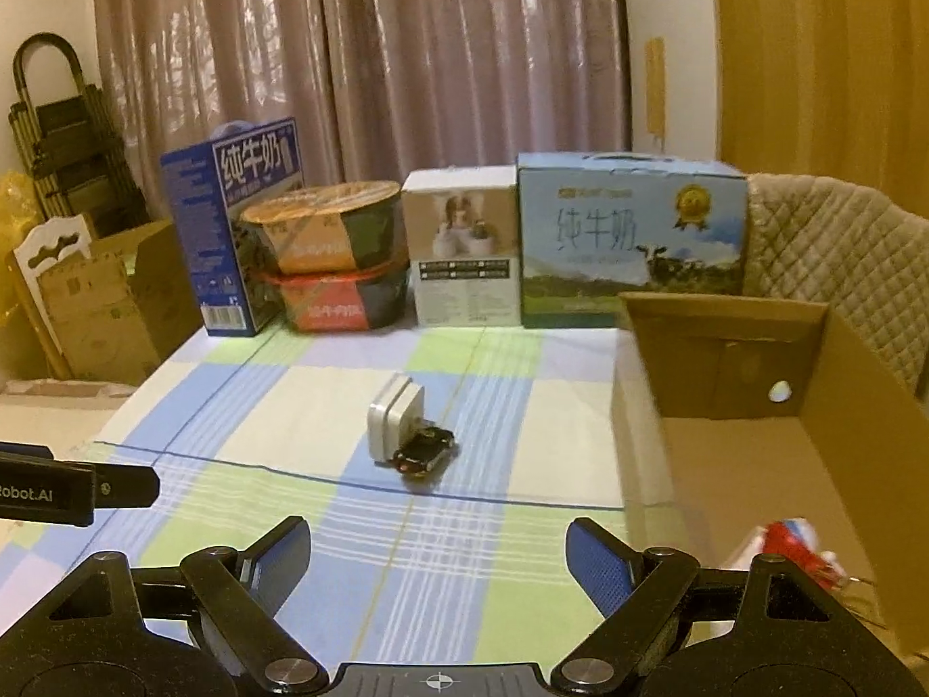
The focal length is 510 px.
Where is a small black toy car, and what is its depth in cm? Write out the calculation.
Position in the image: (425, 451)
Endpoints: (409, 438), (440, 466)
Size in the image = √((440 - 409)² + (466 - 438)²) = 42 px
Real size ≈ 3.7 cm
Distance from the camera = focal length · real size / size in the image = 510 · 3.7 / 42 = 44.9 cm
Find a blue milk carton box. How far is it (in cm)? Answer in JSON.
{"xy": [230, 220], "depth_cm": 58.6}
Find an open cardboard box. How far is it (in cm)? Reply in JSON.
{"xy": [846, 423], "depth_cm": 33.3}
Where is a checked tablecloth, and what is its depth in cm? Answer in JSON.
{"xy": [278, 403], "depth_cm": 54.6}
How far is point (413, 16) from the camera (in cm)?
119.6
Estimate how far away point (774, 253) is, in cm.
57.7
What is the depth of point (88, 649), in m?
0.05
